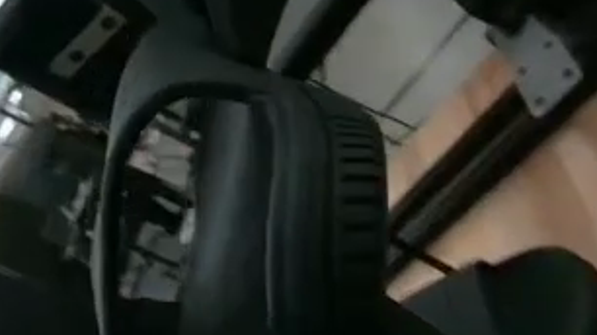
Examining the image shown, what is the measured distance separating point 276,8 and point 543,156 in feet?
1.326

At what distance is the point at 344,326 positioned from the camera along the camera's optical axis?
0.084m

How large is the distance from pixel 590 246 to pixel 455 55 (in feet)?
7.862

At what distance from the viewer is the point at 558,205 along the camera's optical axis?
1.647ft

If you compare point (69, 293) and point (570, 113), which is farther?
point (69, 293)

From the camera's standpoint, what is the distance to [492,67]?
678mm

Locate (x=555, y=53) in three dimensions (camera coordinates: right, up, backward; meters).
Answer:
(0.214, 0.095, -0.553)

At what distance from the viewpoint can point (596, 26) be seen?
0.499 metres

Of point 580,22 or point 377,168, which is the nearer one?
point 377,168

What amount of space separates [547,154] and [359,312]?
19.63 inches

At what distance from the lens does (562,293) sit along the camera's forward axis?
0.356m

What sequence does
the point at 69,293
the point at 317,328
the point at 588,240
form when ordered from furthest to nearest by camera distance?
the point at 69,293, the point at 588,240, the point at 317,328

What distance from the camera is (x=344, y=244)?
3.42 inches

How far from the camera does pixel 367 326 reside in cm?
8.6

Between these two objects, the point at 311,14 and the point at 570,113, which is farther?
the point at 311,14

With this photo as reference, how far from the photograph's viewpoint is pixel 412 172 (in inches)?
28.53

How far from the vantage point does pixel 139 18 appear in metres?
0.241

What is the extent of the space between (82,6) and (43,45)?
22mm

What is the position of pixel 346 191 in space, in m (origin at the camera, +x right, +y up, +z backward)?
(0.007, -0.004, -0.090)

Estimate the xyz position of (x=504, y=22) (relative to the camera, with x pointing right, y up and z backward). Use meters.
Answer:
(0.155, 0.110, -0.498)

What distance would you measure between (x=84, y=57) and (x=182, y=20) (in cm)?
8.7

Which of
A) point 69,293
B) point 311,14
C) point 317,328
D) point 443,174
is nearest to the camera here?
point 317,328
